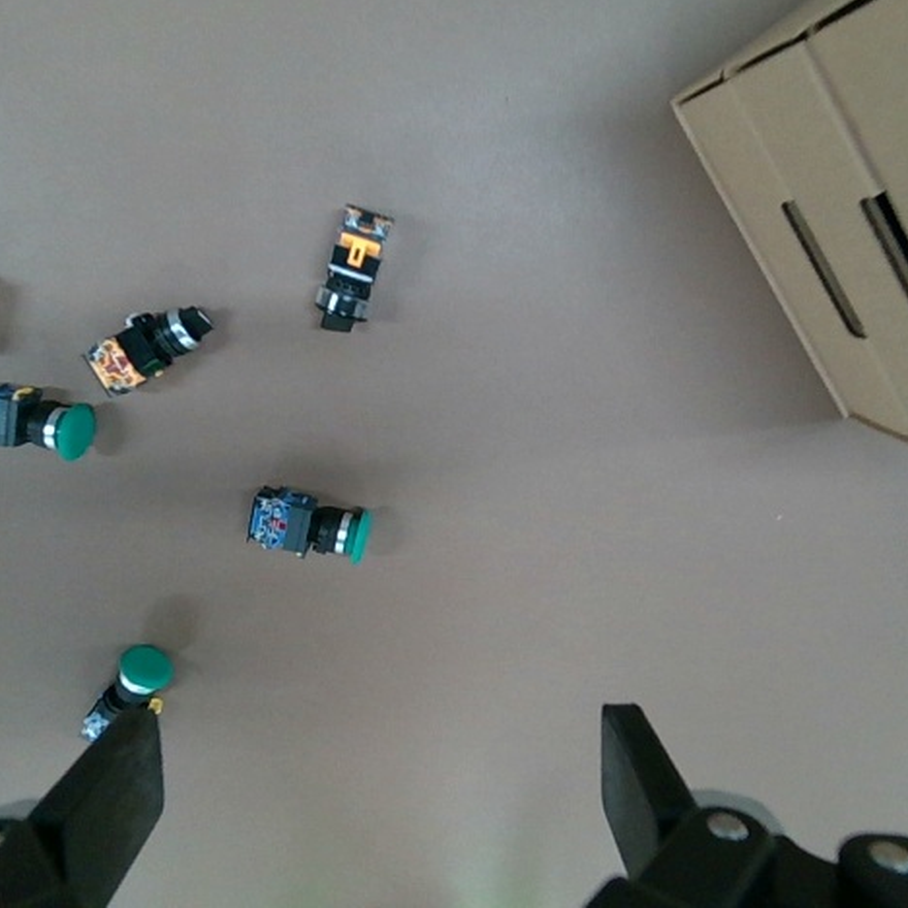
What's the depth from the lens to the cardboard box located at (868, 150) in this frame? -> 0.299 metres.
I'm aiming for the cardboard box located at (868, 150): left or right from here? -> Right.
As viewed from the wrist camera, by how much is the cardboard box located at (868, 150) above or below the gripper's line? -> Up: 0.162 metres.
